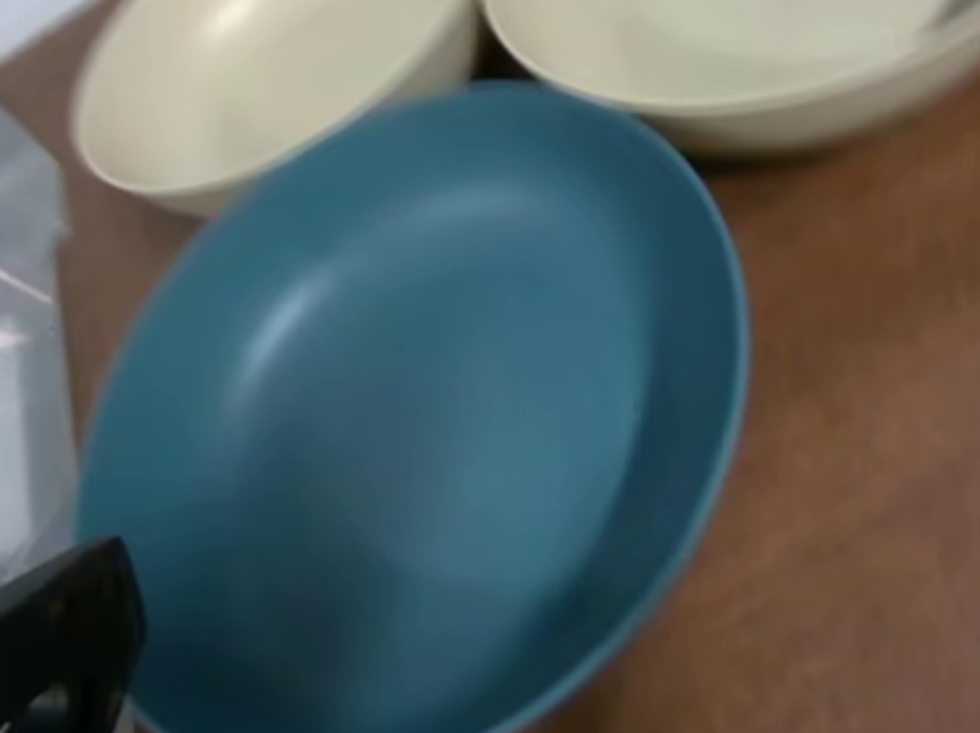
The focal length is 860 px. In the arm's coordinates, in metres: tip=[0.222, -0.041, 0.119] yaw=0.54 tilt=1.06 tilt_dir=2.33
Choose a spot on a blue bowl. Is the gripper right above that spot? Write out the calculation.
Blue bowl: at (416, 421)
Where the gripper would land: (752, 717)
Gap right in the image: about -0.094 m
Gap up in the image: about 0.087 m
Image right, in the arm's axes = (cos(yaw), sin(yaw)) = (cos(0.54), sin(0.54)) = (0.858, 0.514)
Image up, in the arm's axes = (-sin(yaw), cos(yaw)) = (-0.514, 0.858)
Move = gap right * image right + gap up * image up = -0.094 * (0.858, 0.514) + 0.087 * (-0.514, 0.858) = (-0.125, 0.026) m
Goal = tip + move = (0.222, -0.041) + (-0.125, 0.026) = (0.097, -0.015) m
Length of the move = sqrt((-0.125)^2 + 0.026^2) = 0.128 m
Lined up (within 0.02 m)? 0.128 >= 0.02, so no
